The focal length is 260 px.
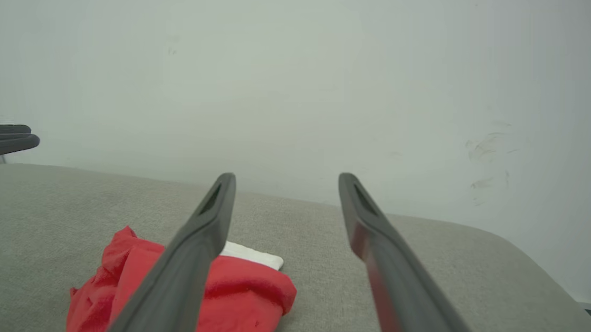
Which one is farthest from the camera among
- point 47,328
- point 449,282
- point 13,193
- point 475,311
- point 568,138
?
point 568,138

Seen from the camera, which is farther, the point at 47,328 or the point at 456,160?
the point at 456,160

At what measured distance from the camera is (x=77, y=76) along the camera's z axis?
2.054 feet

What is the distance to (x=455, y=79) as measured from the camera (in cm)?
54.7

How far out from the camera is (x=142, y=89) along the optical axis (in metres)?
0.619

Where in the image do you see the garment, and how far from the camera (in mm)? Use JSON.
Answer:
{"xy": [232, 306], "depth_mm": 180}

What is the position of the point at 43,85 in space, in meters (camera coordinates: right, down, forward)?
(-0.689, -0.222, 0.645)

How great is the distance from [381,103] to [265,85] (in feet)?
0.863

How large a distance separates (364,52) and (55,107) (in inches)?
32.49

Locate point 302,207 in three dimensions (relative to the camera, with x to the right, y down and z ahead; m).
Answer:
(0.013, 0.074, 0.461)

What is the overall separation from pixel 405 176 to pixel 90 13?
848 mm

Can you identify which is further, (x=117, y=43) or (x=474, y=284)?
(x=117, y=43)

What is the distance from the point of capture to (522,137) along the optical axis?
57.1cm

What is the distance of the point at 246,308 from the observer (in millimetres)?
183

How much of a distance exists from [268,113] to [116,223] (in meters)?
0.383

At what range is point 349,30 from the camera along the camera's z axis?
536mm

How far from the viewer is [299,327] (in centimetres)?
23.8

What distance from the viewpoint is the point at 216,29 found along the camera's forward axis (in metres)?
0.559
